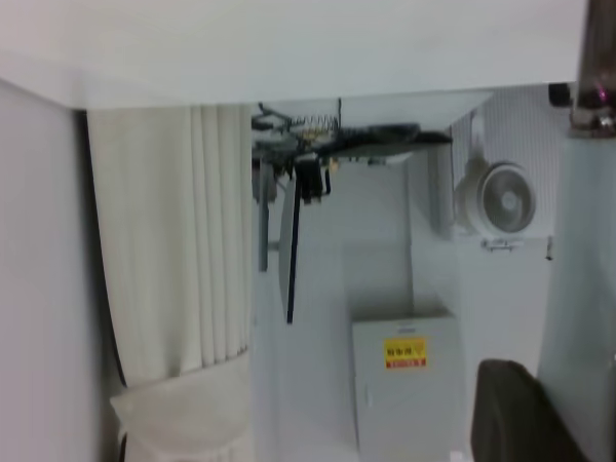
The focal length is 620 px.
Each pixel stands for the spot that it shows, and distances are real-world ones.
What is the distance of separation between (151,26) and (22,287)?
0.313 metres

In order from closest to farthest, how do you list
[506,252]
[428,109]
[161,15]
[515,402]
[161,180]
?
[515,402]
[161,15]
[161,180]
[428,109]
[506,252]

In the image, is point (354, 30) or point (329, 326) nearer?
point (354, 30)

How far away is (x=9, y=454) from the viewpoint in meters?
0.593

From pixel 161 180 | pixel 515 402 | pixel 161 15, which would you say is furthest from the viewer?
pixel 161 180

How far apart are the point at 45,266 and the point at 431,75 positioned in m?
0.462

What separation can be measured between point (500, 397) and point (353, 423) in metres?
3.733

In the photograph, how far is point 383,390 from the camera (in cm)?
363.2

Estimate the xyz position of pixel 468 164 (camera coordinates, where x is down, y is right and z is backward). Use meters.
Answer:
(-0.300, 0.727, -2.836)

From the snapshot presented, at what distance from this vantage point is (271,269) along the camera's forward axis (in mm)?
2254

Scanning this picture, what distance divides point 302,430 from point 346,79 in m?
3.304

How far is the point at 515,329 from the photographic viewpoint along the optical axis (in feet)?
11.714

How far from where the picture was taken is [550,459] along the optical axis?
87 mm

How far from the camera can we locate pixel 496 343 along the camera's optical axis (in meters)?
3.582

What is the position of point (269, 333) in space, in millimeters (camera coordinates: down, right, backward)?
(594, -223, -3620)

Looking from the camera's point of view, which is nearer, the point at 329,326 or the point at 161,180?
the point at 161,180

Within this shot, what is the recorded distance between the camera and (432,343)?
3.595 meters

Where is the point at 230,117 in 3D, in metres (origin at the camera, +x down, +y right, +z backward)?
(-0.147, -0.100, -0.810)

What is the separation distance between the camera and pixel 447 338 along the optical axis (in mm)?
3589

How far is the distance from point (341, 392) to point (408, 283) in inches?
29.45

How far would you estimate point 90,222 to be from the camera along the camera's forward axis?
2.624ft

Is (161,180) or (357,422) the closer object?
(161,180)

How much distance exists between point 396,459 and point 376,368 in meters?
0.571
